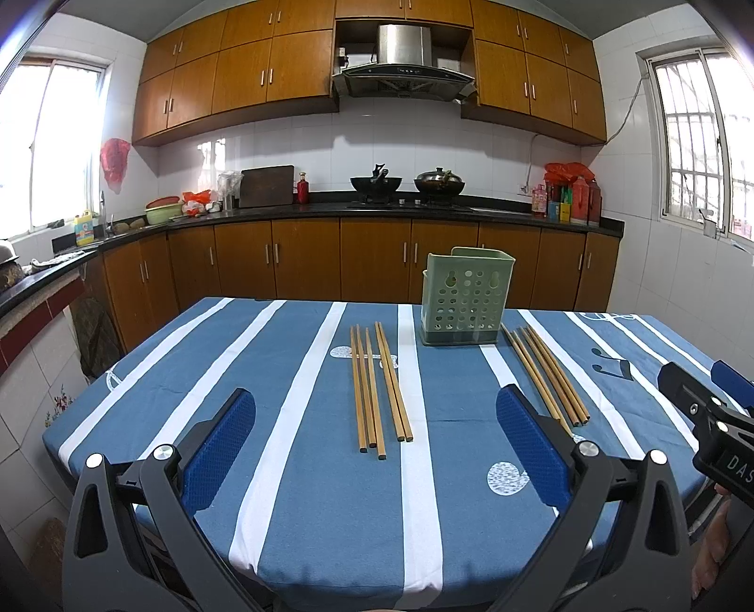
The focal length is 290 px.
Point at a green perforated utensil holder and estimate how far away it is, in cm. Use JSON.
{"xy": [464, 301], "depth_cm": 42.2}
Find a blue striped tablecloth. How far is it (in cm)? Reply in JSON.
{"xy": [283, 495], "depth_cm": 19.7}
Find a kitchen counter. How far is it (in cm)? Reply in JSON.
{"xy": [330, 212], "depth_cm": 147.0}
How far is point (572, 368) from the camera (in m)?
0.37
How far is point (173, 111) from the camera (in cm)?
133.4
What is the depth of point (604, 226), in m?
1.64
